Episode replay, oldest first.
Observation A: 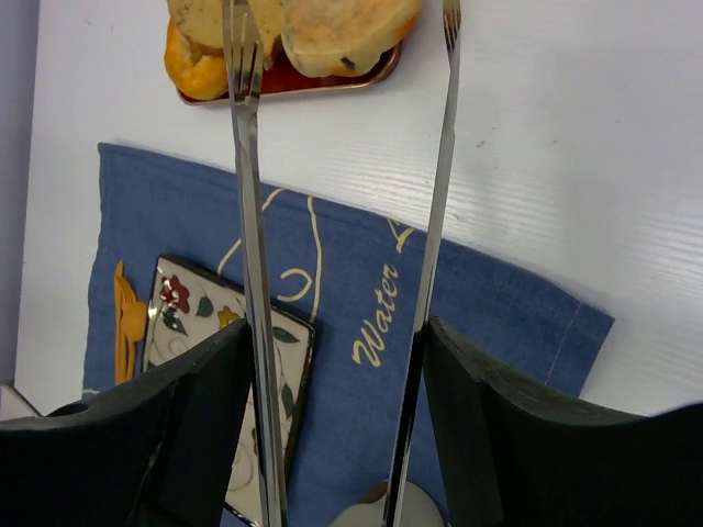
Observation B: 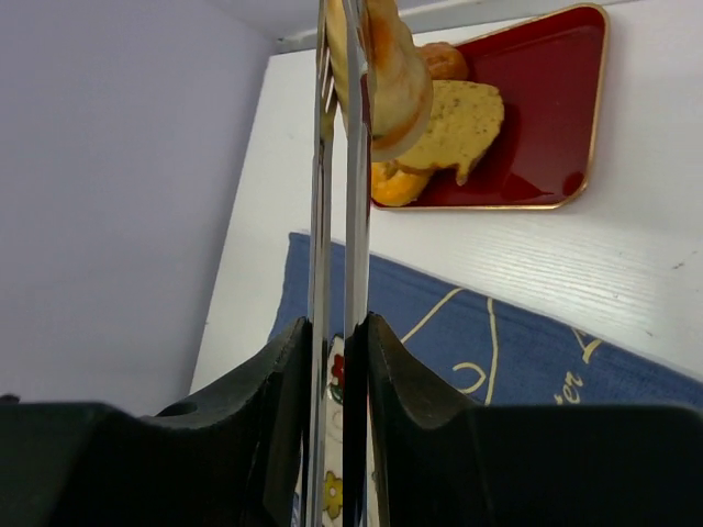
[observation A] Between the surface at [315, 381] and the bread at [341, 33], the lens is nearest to the bread at [341, 33].
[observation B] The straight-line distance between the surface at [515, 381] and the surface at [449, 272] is 11.5cm.
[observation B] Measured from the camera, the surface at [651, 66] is 31.1cm away.
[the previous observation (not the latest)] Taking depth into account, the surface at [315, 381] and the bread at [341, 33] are 25.7cm apart.
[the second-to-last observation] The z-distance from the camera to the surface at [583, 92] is 25.0cm.
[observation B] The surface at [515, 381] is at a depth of 35.4cm.
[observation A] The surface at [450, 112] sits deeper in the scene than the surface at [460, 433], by 19.6cm.
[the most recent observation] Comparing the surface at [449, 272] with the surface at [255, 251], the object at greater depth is the surface at [255, 251].
